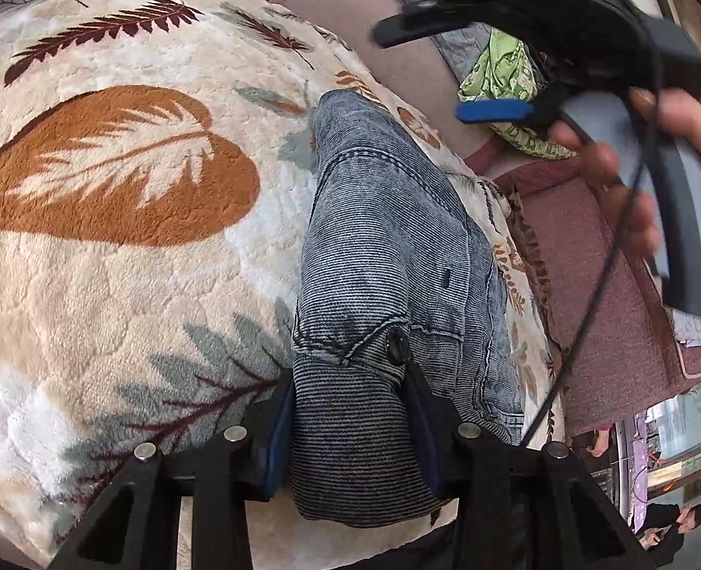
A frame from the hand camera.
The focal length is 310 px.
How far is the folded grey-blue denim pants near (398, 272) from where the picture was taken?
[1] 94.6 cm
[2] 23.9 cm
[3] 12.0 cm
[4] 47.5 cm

3

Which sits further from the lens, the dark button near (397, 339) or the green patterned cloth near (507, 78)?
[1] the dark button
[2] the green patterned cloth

2

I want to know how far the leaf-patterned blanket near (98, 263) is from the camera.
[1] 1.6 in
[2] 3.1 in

2

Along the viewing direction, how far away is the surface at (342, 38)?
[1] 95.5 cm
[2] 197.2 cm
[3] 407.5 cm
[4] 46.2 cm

4

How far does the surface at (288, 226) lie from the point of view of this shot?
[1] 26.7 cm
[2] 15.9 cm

2

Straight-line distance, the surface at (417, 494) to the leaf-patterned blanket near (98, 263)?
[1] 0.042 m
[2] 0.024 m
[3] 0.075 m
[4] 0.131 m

4

